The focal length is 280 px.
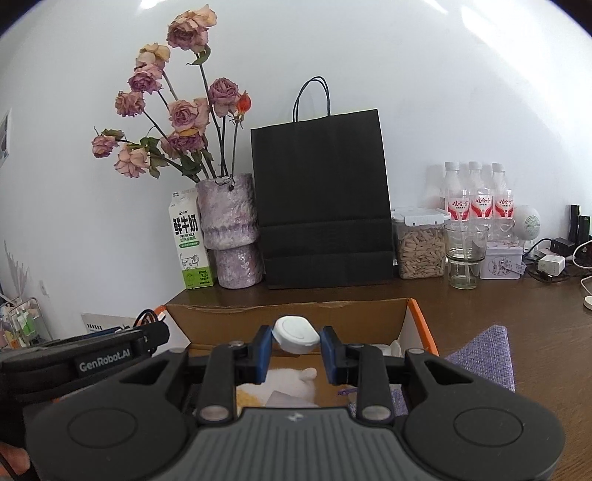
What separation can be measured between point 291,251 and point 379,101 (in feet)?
1.262

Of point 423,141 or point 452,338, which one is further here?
point 423,141

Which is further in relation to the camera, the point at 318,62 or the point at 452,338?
the point at 318,62

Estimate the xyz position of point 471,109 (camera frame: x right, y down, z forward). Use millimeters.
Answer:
(399, -359, 456)

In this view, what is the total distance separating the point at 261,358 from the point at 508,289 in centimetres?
49.5

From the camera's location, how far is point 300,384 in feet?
0.737

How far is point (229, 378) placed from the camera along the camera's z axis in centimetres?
7.2

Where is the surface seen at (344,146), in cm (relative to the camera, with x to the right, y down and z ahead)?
(8.6, -21.8, 46.0)

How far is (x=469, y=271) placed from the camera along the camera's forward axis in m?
0.426

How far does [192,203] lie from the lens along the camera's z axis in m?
0.579

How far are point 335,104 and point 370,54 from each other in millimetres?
156

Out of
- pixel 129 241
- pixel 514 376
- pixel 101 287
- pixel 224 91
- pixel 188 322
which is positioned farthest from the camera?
pixel 101 287

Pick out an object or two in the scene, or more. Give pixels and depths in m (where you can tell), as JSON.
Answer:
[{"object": "dark wooden worktop", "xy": [537, 307]}, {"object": "cream plush toy", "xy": [292, 381], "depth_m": 0.223}, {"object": "small white rounded plastic cap", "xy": [295, 335], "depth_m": 0.132}, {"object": "purple woven cloth", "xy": [485, 355], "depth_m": 0.125}]

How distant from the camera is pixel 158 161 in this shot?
48.9 cm

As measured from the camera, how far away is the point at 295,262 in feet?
1.779

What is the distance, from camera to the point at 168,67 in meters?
0.553

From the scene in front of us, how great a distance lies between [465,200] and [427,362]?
1.764ft

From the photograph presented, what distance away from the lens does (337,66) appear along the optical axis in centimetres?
49.2
